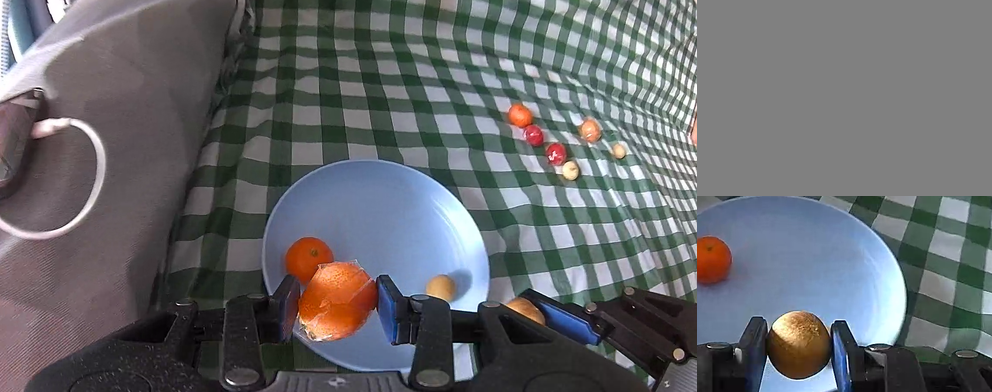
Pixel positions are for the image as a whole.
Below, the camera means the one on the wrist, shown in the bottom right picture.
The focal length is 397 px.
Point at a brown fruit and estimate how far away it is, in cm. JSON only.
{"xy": [799, 345], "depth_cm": 12.1}
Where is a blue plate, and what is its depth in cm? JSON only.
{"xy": [804, 221], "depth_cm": 35.5}
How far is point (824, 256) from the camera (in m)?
0.335
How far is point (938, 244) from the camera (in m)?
0.369
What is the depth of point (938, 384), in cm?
8.7
